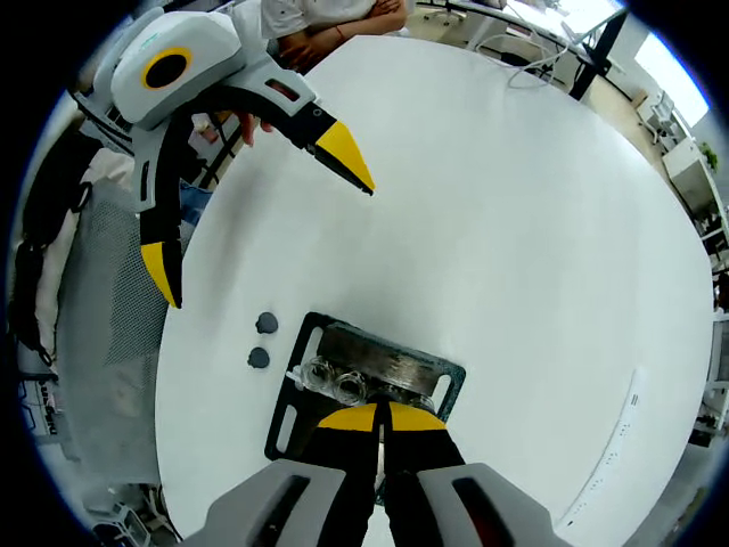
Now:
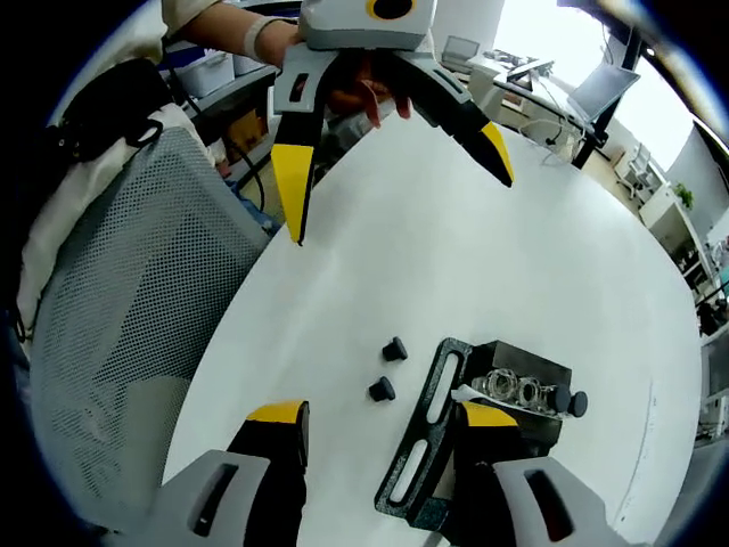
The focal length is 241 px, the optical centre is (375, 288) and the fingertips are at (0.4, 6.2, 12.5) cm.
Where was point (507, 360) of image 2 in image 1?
[333, 350]
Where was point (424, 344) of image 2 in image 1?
[293, 318]
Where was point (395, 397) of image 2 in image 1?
[268, 364]
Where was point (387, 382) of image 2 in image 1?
[260, 352]
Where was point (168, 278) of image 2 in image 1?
[132, 284]
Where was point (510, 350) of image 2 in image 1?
[342, 340]
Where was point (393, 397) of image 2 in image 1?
[264, 365]
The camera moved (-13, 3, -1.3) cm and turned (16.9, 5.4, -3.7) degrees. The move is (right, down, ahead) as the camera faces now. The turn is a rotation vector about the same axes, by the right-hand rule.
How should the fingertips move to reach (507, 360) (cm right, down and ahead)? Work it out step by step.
Match in image 1: (333, 350)
Lens distortion: too large to triangulate
Estimated depth ~ 13.9 cm
Right of the camera ~ 8.9 cm
Down from the camera ~ 4.8 cm
Offset = (right, down, depth) - fingertips = (8.9, 4.8, 13.9) - (0.4, 6.2, 12.5) = (8.5, -1.4, 1.4) cm
Between the fingers? no
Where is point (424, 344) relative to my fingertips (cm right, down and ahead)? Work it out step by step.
Match in image 1: (293, 318)
Lens distortion: small
Without the rotation = (293, 318) rotated by (-16.9, -5.4, 3.7) degrees = (254, 391)
Parallax in x = 254 - 424 = -170 px
Pixels from centre = 254 - 375 = -121 px
Depth = (focal length * move right - pixels from centre * move ahead) / parallax = (241 * (-13) - (-121) * (-1.3)) / (-170) = (-3133 - 157.3) / (-170) = -3290.3 / (-170) = 19.4 cm
Right of the camera ~ 4.1 cm
Down from the camera ~ 4.7 cm
Offset = (right, down, depth) - fingertips = (4.1, 4.7, 19.4) - (0.4, 6.2, 12.5) = (3.7, -1.5, 6.9) cm
Between the fingers? no
